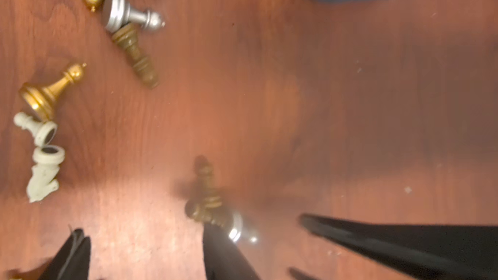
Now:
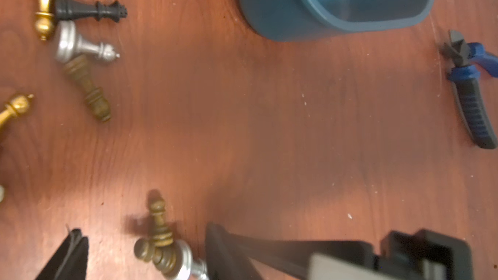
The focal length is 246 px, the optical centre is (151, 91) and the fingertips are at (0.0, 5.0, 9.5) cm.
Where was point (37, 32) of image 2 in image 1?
[87, 3]
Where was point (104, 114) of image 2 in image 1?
[152, 82]
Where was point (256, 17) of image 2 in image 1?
out of view
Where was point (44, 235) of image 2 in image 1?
[100, 195]
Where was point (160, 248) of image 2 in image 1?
[210, 210]
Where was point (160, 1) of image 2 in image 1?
out of view
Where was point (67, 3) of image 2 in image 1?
out of view
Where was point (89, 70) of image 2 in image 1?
[137, 38]
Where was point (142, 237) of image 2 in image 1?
[192, 199]
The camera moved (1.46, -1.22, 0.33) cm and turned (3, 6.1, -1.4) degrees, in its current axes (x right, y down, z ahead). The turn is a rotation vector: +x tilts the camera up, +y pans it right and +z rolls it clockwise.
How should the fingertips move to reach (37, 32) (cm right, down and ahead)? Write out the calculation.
In image 1: (87, 3)
Lens distortion: small
Without the rotation = (87, 3) rotated by (-3, -6.1, 1.4) degrees = (62, 13)
Shift in x = 62 − 37 = 25 px
Pixels from centre = 62 − 151 = -89 px
Depth = (focal length × move right − pixels from centre × move ahead) / shift = (246 × 1.46 − (-89) × 0.33) / 25 = (359.16 − (-29.37)) / 25 = 388.53 / 25 = 15.5 cm
Right of the camera ≈ -7.2 cm
Down from the camera ≈ -3.5 cm
Offset = (right, down, depth) − fingertips = (-7.2, -3.5, 15.5) − (0.0, 5.0, 9.5) = (-7.2, -8.5, 6.0) cm
Between the fingers? no
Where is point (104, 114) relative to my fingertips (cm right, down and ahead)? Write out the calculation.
In image 1: (152, 82)
Lens distortion: small
Without the rotation = (152, 82) rotated by (-3, -6.1, 1.4) degrees = (126, 95)
Shift in x = 126 − 104 = 22 px
Pixels from centre = 126 − 151 = -25 px
Depth = (focal length × move right − pixels from centre × move ahead) / shift = (246 × 1.46 − (-25) × 0.33) / 22 = (359.16 − (-8.25)) / 22 = 367.41 / 22 = 16.7 cm
Right of the camera = (x − centre x) × depth / focal length = (104 − 151) × 16.7 / 246 = -3.2 cm
Down from the camera = (y − centre y) × depth / focal length = (114 − 91) × 16.7 / 246 = 1.6 cm
Offset = (right, down, depth) − fingertips = (-3.2, 1.6, 16.7) − (0.0, 5.0, 9.5) = (-3.2, -3.4, 7.2) cm
Between the fingers? no
